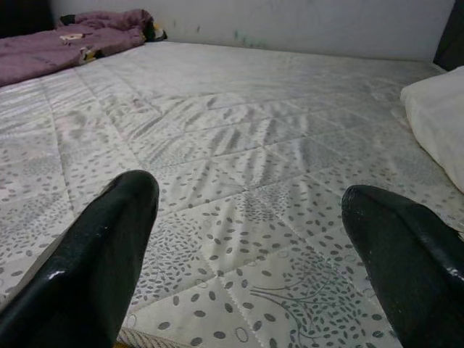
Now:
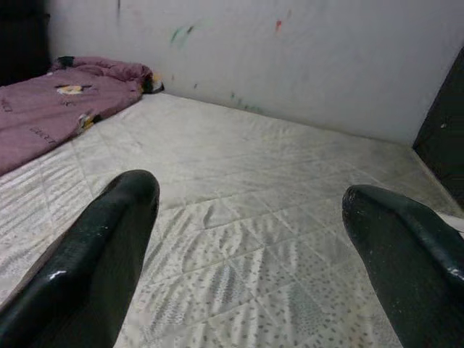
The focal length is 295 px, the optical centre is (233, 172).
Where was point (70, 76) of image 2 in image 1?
[72, 29]
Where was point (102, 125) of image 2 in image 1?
[104, 60]
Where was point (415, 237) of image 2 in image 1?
on the gripper
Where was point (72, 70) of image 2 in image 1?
[74, 25]
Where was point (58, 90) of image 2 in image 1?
[60, 37]
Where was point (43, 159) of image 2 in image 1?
[44, 78]
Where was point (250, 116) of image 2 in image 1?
[256, 51]
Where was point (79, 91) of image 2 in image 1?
[81, 37]
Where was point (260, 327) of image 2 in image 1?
[270, 163]
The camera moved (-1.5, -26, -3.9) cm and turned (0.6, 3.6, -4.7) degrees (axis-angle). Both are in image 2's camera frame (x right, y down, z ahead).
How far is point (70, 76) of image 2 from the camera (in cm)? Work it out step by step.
In image 1: (72, 29)
Lens distortion: small
With the camera's turn undone = (72, 29) rotated by (-0.6, -3.6, 4.7) degrees = (61, 14)
Disparity in y = 14 - 76 = -62 px
Pixels from centre = 14 - 172 = -158 px
Depth = (focal length * move down - pixels from centre * move ahead) / disparity = (295 * (-26) - (-158) * (-3.9)) / (-62) = (-7670 - 616.2) / (-62) = -8286.2 / (-62) = 133.6 cm
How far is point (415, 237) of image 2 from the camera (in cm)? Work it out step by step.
In image 1: it moves with the camera, so can't triangulate
Depth ≈ 6.7 cm
